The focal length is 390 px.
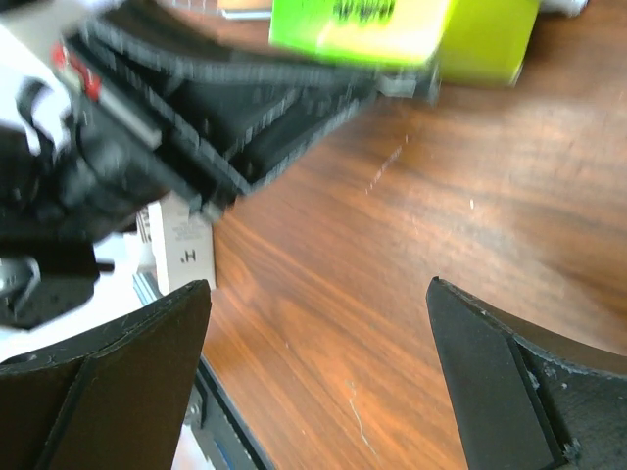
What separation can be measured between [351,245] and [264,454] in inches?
11.64

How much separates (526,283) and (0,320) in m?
0.306

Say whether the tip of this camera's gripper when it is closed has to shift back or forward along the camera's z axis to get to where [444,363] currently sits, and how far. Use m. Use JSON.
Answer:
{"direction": "back", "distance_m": 0.019}

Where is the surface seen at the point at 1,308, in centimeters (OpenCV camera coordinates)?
(-19.9, 4.2, 23.7)

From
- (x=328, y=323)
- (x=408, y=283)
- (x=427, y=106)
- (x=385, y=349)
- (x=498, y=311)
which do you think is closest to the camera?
(x=498, y=311)

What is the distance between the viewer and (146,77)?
0.530 feet

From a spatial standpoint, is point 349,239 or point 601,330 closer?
point 601,330

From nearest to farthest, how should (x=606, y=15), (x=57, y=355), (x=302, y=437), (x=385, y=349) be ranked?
(x=57, y=355), (x=606, y=15), (x=385, y=349), (x=302, y=437)

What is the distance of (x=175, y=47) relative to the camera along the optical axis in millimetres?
161

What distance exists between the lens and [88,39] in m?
0.151

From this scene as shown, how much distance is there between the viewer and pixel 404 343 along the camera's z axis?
0.760ft

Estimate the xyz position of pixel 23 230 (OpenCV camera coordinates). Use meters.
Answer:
(-0.169, -0.006, 0.215)

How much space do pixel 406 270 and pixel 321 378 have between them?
0.134 meters

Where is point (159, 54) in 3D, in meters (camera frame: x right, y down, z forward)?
(-0.066, -0.076, 0.155)

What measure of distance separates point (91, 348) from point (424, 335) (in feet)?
0.581

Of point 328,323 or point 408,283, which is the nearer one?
point 408,283

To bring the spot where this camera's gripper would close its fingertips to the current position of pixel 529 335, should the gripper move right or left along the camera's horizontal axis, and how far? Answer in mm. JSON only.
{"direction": "right", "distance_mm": 50}

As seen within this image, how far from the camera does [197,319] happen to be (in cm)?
13.4

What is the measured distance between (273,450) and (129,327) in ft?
1.176

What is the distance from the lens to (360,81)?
6.76 inches

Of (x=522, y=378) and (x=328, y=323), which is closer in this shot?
(x=522, y=378)

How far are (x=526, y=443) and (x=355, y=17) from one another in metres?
0.140

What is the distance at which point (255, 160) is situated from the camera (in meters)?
0.192

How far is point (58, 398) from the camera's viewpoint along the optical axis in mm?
64

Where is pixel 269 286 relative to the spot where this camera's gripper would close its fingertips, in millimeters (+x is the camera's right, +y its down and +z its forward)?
(-46, 24, 204)

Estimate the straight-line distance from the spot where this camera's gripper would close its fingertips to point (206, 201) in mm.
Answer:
74

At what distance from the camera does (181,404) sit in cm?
11.9
